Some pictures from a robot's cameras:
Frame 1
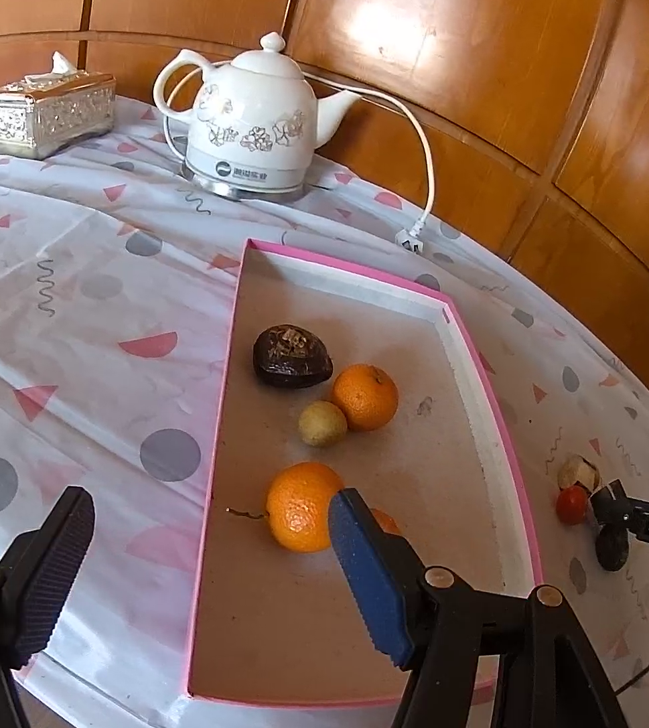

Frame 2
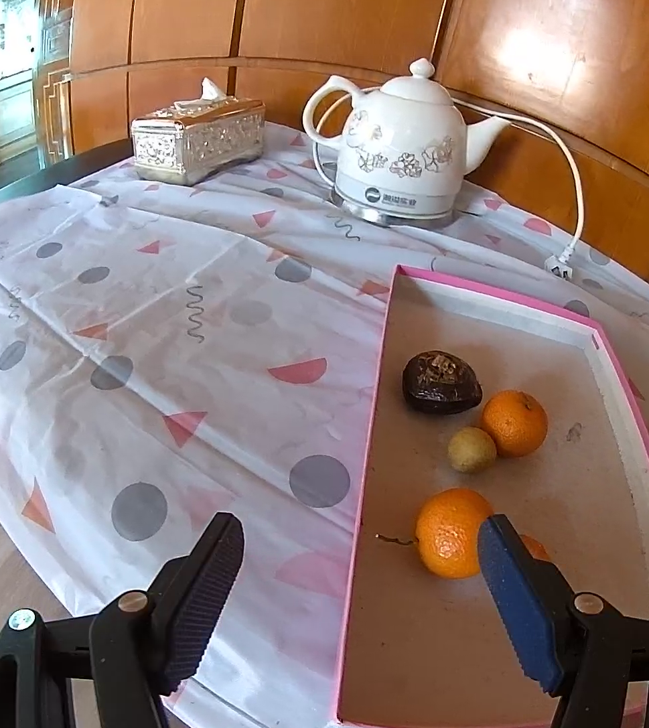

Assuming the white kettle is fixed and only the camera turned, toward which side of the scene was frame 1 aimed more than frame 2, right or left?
Right
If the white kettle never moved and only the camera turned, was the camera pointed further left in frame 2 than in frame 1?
Yes
